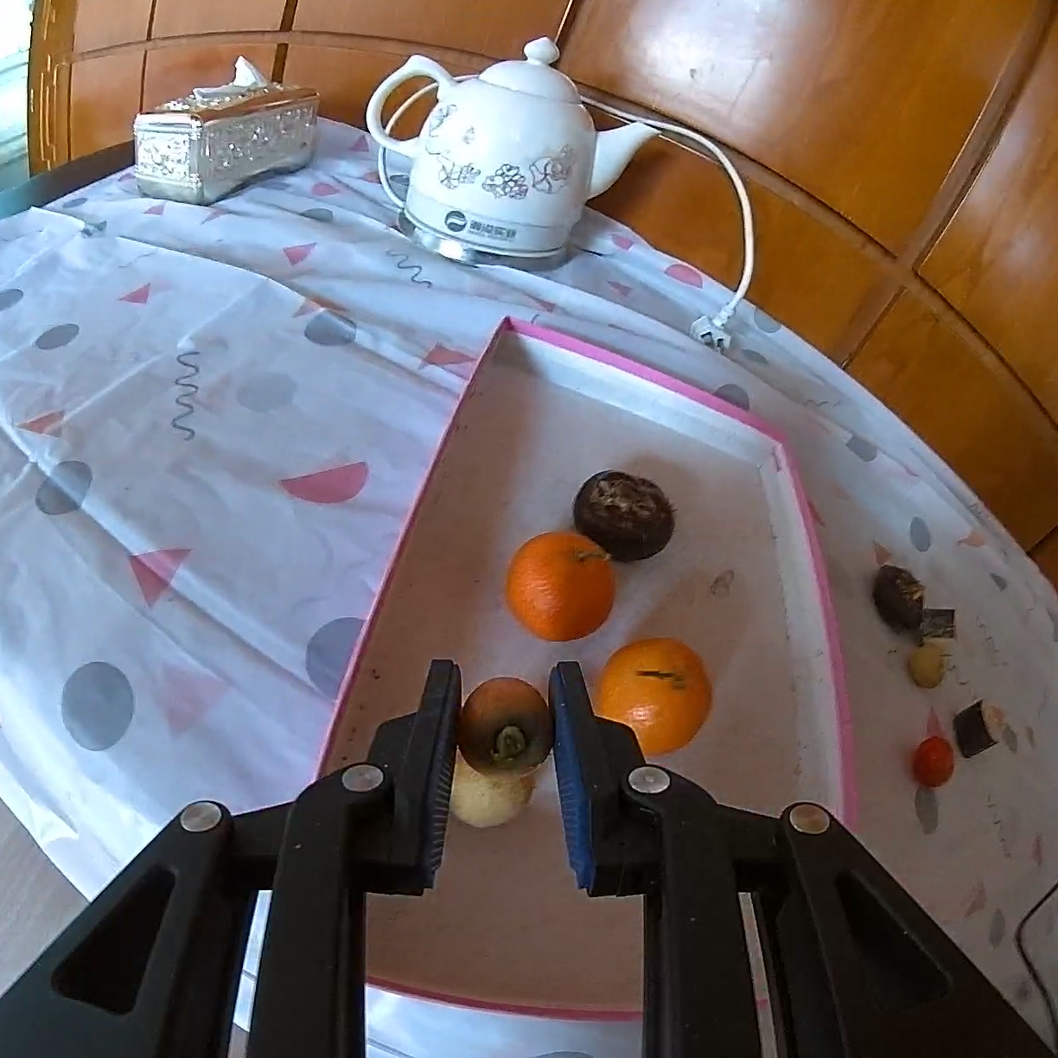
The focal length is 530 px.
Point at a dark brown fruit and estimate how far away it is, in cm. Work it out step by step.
Location: (623, 515)
Endpoints: (584, 483), (666, 546)
Size in the image = √((666 - 584)² + (546 - 483)²) = 103 px
Physical size ≈ 4.5 cm
Depth = focal length · physical size / size in the image = 530 · 4.5 / 103 = 23.2 cm
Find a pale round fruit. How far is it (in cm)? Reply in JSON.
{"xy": [492, 795], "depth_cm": 13.9}
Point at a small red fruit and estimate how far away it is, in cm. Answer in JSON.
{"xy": [932, 761], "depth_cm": 20.5}
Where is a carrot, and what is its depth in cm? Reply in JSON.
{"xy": [506, 722], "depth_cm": 10.4}
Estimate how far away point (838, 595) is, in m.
0.276
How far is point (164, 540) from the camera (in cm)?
17.9
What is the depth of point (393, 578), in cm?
17.2
